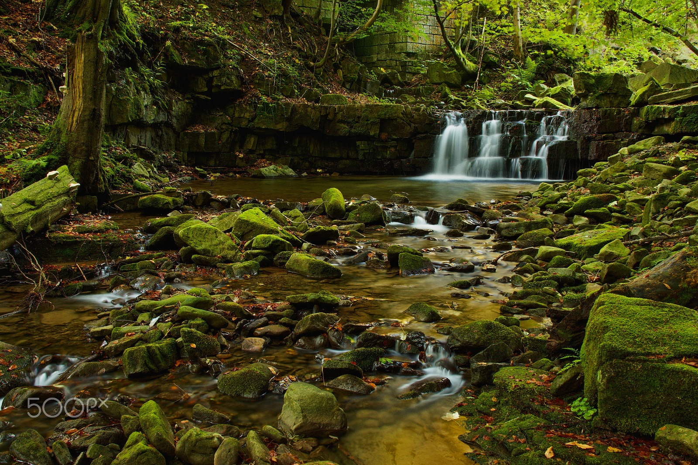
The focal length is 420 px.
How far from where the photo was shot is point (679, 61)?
2742 centimetres

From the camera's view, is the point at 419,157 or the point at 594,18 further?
the point at 419,157

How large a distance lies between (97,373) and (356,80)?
2315 centimetres

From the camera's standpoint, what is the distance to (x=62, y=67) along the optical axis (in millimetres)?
11516

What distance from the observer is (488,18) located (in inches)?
1074

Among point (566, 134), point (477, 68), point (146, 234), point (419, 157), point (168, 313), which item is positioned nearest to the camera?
point (168, 313)

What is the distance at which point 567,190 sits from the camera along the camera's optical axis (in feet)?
36.4

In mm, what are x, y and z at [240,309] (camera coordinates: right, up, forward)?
(-1141, -812, 4426)

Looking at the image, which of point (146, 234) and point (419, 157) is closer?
point (146, 234)

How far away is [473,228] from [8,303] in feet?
26.5

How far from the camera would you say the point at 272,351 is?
387cm

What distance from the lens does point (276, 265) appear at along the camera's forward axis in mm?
6586

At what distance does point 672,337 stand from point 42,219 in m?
7.03

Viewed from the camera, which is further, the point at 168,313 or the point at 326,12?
the point at 326,12

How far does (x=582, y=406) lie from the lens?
2.58 meters

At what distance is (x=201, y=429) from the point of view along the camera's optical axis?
2.78 metres

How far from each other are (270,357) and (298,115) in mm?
16847

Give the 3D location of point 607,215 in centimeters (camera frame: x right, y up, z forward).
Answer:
(477, 31, 780)

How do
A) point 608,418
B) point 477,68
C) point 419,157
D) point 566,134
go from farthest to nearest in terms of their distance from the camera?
point 477,68 → point 419,157 → point 566,134 → point 608,418

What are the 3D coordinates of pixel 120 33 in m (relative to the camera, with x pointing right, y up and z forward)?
(-7.47, 6.50, 13.81)

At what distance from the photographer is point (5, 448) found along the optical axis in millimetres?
2549

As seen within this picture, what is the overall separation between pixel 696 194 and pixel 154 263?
8114 millimetres

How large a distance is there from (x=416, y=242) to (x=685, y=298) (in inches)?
216
